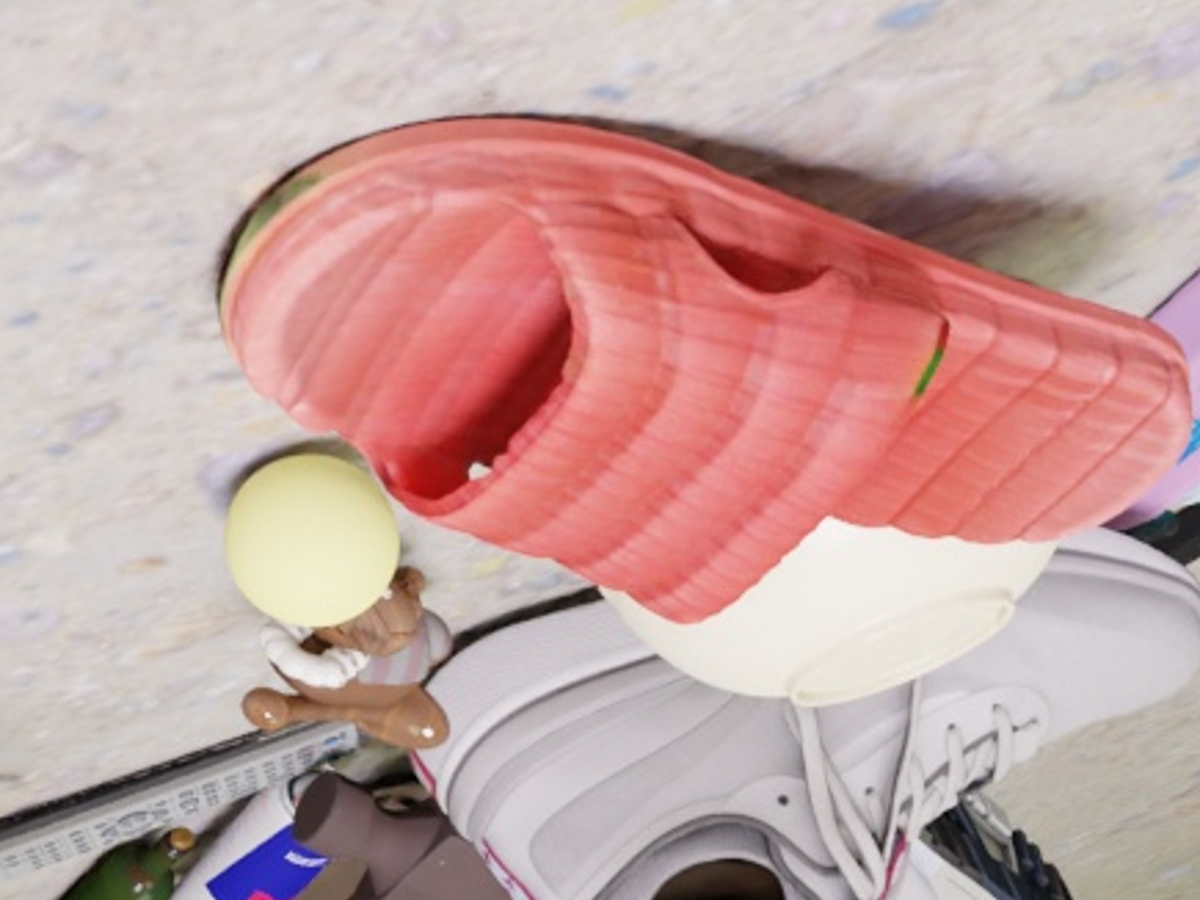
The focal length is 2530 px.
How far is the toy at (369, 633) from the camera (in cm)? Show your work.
Edge pixels: (242, 705), (442, 705)
True size across the view ≈ 5.3 cm
Size in pixels = 442 - 242 = 200 px
Depth = focal length × true size / size in pixels = 2530 × 5.3 / 200 = 67.0 cm
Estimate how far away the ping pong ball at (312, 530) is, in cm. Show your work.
Edge pixels: (311, 449), (311, 631)
True size across the view ≈ 4.3 cm
Size in pixels = 631 - 449 = 182 px
Depth = focal length × true size / size in pixels = 2530 × 4.3 / 182 = 59.8 cm
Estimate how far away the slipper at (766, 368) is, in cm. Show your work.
Edge pixels: (250, 208), (1110, 522)
True size across the view ≈ 19.9 cm
Size in pixels = √((1110 - 250)² + (522 - 208)²) = 916 px
Depth = focal length × true size / size in pixels = 2530 × 19.9 / 916 = 55.0 cm
